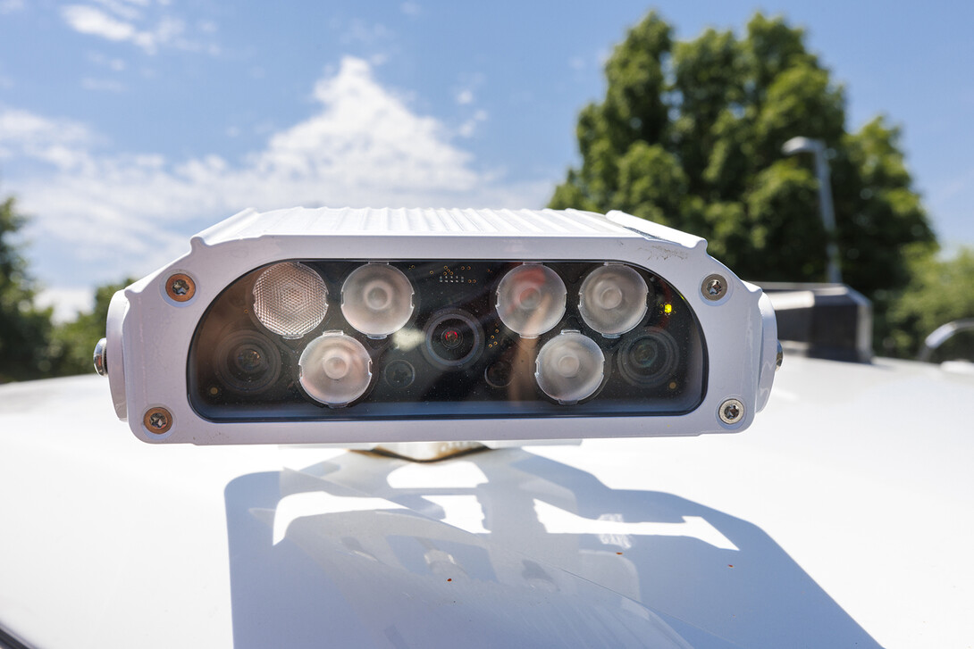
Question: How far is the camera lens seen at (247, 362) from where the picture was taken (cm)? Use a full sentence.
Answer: The range from the camera to the camera lens seen at (247, 362) is 21.6 cm.

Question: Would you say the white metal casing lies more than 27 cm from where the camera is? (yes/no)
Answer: No

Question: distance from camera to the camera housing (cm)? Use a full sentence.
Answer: From where the picture was taken, the camera housing is about 22.3 cm away.

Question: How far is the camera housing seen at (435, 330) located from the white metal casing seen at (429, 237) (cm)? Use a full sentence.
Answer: From the camera housing seen at (435, 330) to the white metal casing seen at (429, 237) it is 3.8 cm.

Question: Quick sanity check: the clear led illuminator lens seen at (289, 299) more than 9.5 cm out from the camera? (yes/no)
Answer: Yes

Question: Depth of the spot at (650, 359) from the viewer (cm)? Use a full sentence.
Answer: The camera's distance to the spot at (650, 359) comes out to 22.6 cm.

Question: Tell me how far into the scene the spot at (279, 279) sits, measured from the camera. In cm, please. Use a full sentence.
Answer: Seen from the camera, the spot at (279, 279) lies at a depth of 20.9 cm.

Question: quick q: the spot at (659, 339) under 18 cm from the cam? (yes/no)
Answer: No

